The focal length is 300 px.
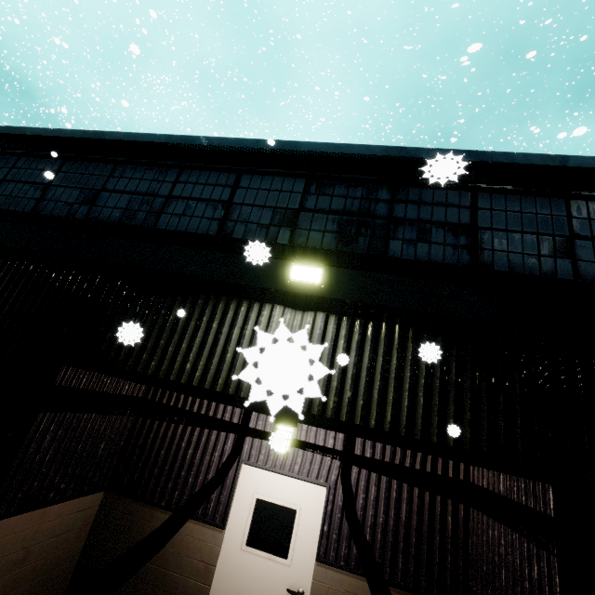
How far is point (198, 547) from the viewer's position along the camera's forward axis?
481cm

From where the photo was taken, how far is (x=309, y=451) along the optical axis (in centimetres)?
515

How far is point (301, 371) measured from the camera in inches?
23.7

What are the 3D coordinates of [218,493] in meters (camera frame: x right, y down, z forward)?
(-1.34, 3.34, 5.07)

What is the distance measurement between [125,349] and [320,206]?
3.61 meters

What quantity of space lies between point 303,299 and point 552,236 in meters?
3.60

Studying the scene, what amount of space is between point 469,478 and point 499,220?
4.01 m

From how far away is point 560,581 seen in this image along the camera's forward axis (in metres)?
2.70

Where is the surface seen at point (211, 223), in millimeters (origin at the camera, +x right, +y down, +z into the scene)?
(-1449, -1245, 5012)

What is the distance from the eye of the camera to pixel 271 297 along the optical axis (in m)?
4.17

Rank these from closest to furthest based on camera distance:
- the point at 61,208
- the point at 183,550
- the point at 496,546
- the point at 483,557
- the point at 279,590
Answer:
the point at 496,546
the point at 483,557
the point at 279,590
the point at 183,550
the point at 61,208

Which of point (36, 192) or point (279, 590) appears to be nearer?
point (279, 590)

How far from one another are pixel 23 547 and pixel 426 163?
7.99 meters

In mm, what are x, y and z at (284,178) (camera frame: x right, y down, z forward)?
(-220, -2091, 5207)

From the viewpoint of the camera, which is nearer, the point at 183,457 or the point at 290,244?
the point at 290,244

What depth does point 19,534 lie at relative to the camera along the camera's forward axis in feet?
12.9

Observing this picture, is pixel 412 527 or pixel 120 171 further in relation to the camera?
pixel 120 171

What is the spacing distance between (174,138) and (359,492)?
7002 mm

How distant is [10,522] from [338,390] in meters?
4.52

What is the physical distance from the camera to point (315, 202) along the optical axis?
4.91 m

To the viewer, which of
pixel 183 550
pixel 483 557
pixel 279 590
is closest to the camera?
pixel 483 557

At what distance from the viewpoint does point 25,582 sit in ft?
13.5

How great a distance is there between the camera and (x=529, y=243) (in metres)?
4.16
